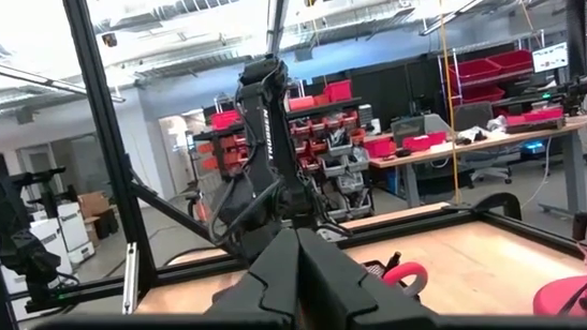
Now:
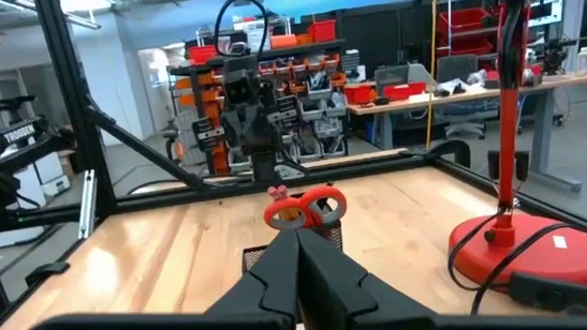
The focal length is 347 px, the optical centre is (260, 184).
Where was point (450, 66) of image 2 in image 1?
[465, 115]
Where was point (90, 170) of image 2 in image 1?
[132, 243]
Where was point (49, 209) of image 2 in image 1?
[89, 284]
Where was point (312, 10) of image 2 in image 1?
[322, 71]
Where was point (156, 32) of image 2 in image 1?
[175, 101]
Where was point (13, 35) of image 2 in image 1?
[46, 113]
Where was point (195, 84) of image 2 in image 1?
[218, 147]
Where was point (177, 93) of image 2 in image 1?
[196, 156]
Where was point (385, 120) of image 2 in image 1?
[408, 171]
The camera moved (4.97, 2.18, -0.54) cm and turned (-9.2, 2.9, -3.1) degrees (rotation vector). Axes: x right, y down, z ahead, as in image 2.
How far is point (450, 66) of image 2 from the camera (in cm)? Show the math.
Same point in image 1: (465, 115)
Lens distortion: small
With the camera's turn undone = (465, 115) rotated by (9.2, -2.9, 3.1) degrees = (455, 69)
Shift in x = 455 - 450 = 5 px, too small to triangulate
Depth ≈ 314.8 cm
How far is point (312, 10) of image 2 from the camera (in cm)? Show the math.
Same point in image 1: (322, 71)
Lens distortion: small
With the camera's turn undone = (322, 71) rotated by (9.2, -2.9, 3.1) degrees = (316, 10)
Shift in x = 316 - 312 = 4 px, too small to triangulate
Depth ≈ 433.9 cm
